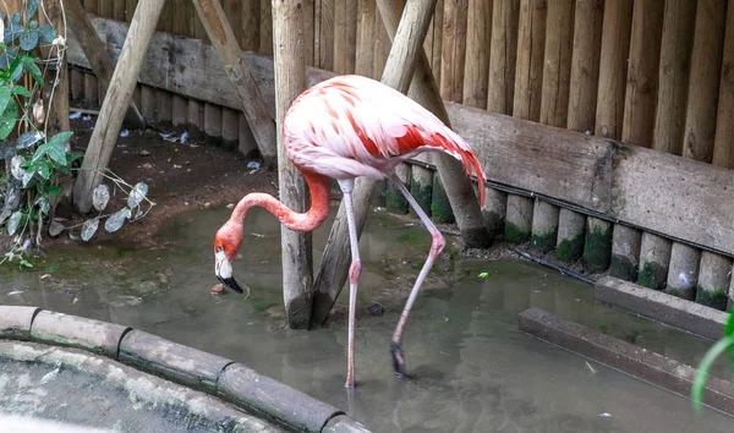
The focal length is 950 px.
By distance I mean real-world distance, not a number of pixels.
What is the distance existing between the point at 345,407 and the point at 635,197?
2127mm

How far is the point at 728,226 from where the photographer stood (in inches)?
186

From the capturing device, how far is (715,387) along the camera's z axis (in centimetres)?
405

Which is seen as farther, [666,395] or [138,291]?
[138,291]

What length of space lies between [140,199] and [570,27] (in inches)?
110

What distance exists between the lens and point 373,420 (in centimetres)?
398

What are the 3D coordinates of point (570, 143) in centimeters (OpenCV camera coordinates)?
(118, -42, 547)

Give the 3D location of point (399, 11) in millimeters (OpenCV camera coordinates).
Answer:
(177, -1119, 5176)

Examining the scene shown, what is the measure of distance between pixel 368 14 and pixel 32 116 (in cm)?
231

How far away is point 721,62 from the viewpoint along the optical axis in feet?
15.5

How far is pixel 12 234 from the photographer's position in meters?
5.65

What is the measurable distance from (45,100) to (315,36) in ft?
6.85

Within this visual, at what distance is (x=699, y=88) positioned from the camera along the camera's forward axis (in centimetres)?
479

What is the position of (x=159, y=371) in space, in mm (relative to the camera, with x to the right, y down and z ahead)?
(-885, 660, 4043)

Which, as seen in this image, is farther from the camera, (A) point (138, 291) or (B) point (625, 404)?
(A) point (138, 291)

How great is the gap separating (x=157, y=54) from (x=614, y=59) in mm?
4320

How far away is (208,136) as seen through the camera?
795 cm

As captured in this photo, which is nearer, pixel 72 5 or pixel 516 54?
pixel 516 54

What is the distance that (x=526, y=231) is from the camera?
5973 mm

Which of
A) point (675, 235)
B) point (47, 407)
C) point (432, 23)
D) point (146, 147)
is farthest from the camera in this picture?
point (146, 147)

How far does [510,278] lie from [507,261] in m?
0.27

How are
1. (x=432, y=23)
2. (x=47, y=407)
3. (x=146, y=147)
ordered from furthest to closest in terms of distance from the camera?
(x=146, y=147), (x=432, y=23), (x=47, y=407)

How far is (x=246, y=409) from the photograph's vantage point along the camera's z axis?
12.4 feet
